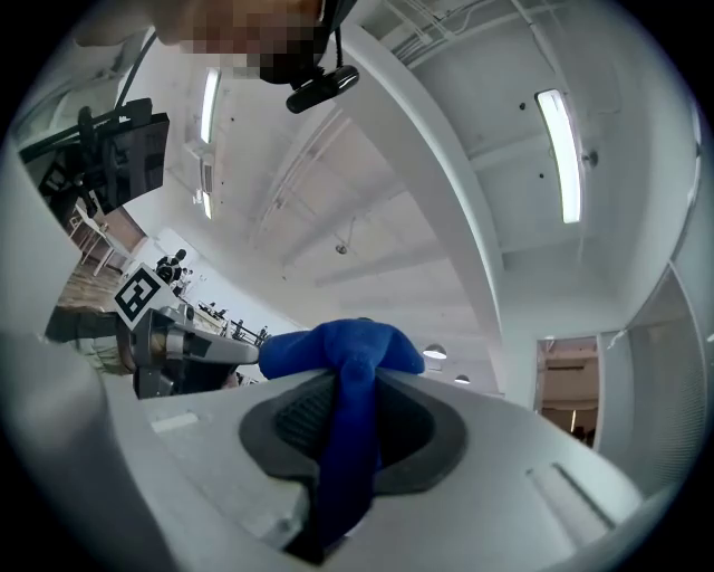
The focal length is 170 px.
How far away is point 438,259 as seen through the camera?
279.9 cm

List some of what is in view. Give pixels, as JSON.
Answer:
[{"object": "cloth", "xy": [344, 368]}]

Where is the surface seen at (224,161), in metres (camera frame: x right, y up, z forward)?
(-2.673, 2.487, 2.407)

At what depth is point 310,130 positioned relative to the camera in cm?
166.6

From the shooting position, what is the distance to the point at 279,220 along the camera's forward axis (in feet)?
11.586

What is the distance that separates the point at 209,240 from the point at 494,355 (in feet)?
24.525

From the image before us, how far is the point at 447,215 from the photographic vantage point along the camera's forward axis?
0.812m

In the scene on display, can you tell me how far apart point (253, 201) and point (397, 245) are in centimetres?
323.0

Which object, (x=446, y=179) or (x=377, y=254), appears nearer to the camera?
(x=446, y=179)

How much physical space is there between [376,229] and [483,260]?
2.144m

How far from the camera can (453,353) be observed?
469.0 centimetres

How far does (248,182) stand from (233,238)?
2.413 m

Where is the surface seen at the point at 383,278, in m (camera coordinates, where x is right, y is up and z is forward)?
(0.583, 0.144, 3.816)

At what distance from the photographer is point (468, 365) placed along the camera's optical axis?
15.198ft

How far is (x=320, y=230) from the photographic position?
333.3cm

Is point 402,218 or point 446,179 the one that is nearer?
point 446,179

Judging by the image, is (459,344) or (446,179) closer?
(446,179)

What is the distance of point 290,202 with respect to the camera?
9.755 feet
